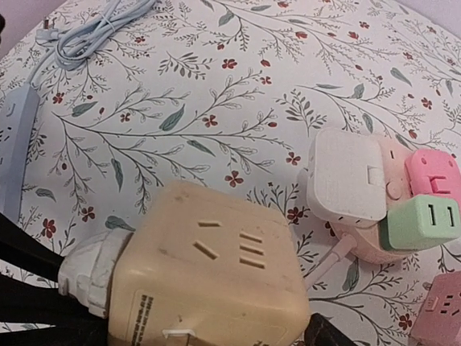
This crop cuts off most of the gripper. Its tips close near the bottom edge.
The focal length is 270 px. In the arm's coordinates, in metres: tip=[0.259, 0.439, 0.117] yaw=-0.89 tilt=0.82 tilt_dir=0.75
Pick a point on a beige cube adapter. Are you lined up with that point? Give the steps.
Beige cube adapter: at (207, 273)
Where the gripper would land if lowered vertically: (207, 333)
Offset right in the picture ≈ 0.003 m
Offset up in the picture ≈ 0.020 m
Picture right, in the arm's axes = (cos(yaw), sin(yaw)) = (cos(-0.89), sin(-0.89)) = (0.629, -0.777)
Picture up, in the arm's axes = (-sin(yaw), cos(yaw)) = (0.777, 0.629)
Move = offset right · picture right + offset up · picture up = 0.003 · (0.629, -0.777) + 0.020 · (0.777, 0.629) = (0.017, 0.010) m
Goal = tip + move = (0.259, 0.439) + (0.017, 0.010) = (0.276, 0.449) m
Length of the move = √(0.017² + 0.010²) = 0.01972 m
Lined up (within 0.02 m)? 0.01972 < 0.02, so yes
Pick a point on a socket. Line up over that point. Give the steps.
Socket: at (6, 162)
Where the gripper would land if lowered vertically: (207, 333)
Offset right in the picture ≈ -0.212 m
Offset up in the picture ≈ 0.133 m
Picture right, in the arm's axes = (cos(yaw), sin(yaw)) = (cos(-0.89), sin(-0.89)) = (0.629, -0.777)
Picture up, in the arm's axes = (-sin(yaw), cos(yaw)) = (0.777, 0.629)
Move = offset right · picture right + offset up · picture up = -0.212 · (0.629, -0.777) + 0.133 · (0.777, 0.629) = (-0.030, 0.248) m
Goal = tip + move = (0.259, 0.439) + (-0.030, 0.248) = (0.229, 0.687) m
Length of the move = √((-0.030)² + 0.248²) = 0.250 m
Already lined up (within 0.02 m)? 0.250 ≥ 0.02, so no
